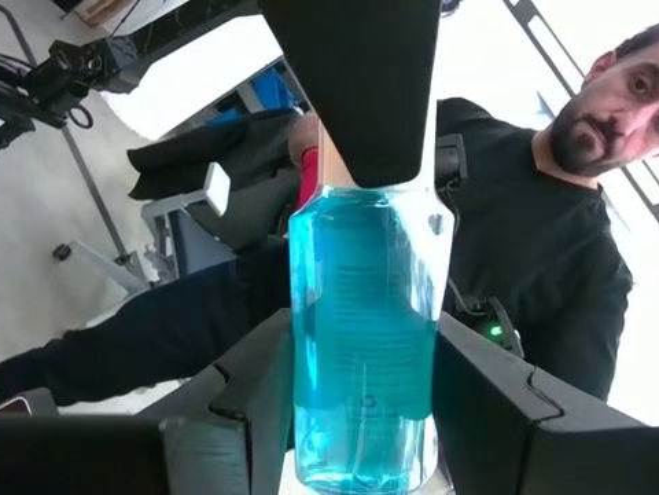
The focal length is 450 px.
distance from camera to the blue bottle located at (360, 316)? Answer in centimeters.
9.0 centimeters
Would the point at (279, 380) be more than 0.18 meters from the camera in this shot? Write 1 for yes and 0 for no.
0
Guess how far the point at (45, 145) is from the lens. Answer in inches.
84.9 inches
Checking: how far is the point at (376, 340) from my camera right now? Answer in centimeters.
9.0 centimeters
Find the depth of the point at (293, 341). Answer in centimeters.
9.3 centimeters
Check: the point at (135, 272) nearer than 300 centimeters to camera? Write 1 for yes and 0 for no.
1
